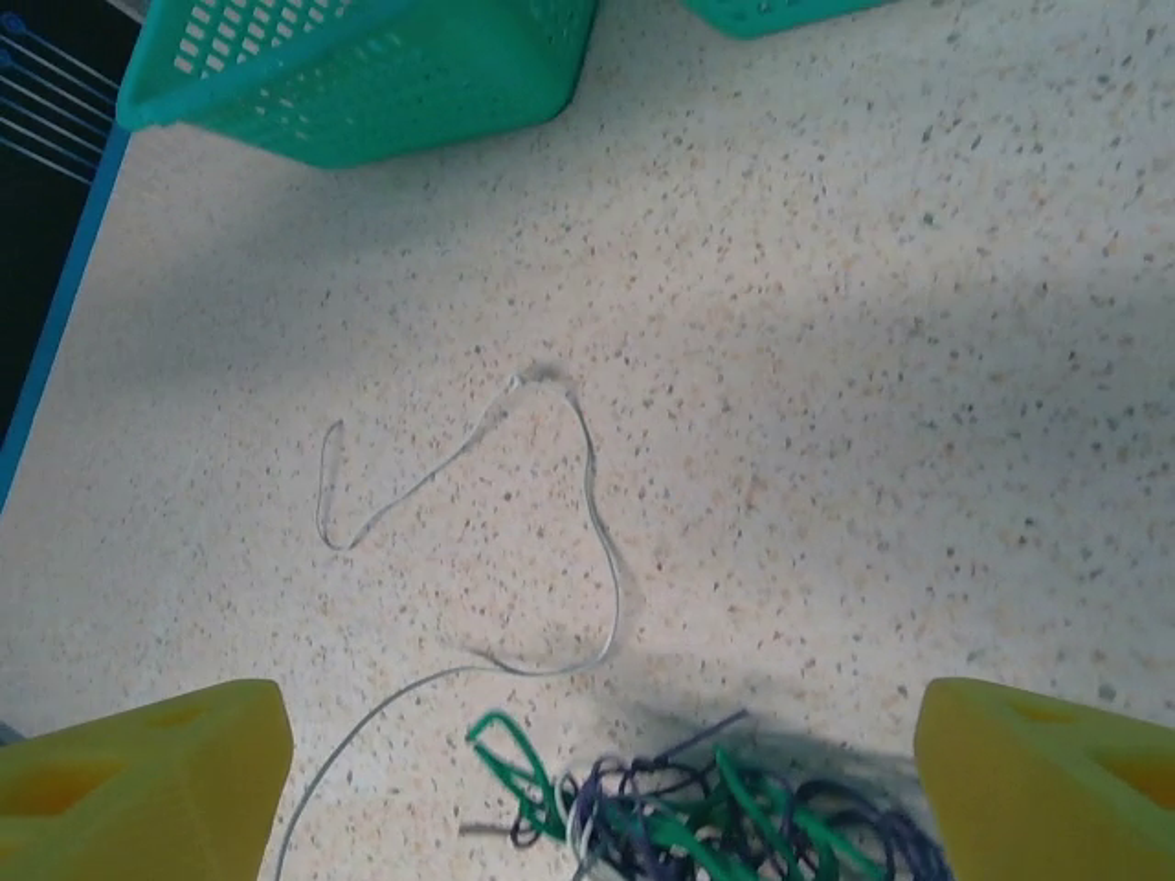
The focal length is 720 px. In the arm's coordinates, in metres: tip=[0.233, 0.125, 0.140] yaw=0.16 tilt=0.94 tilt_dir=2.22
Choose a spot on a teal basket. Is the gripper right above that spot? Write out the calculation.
Teal basket: pixel (503, 50)
Spot straight below the gripper: (862, 702)
Error right in the picture ≈ -0.095 m
Error up in the picture ≈ 0.248 m
Picture right, in the arm's axes = (cos(yaw), sin(yaw)) = (cos(0.16), sin(0.16)) = (0.987, 0.159)
Picture up, in the arm's axes = (-sin(yaw), cos(yaw)) = (-0.159, 0.987)
Move = error right × picture right + error up × picture up = -0.095 × (0.987, 0.159) + 0.248 × (-0.159, 0.987) = (-0.133, 0.230) m
Target = tip + move = (0.233, 0.125) + (-0.133, 0.230) = (0.100, 0.355) m
Distance to move = √((-0.133)² + 0.230²) = 0.266 m
Lined up (within 0.02 m)? 0.266 ≥ 0.02, so no
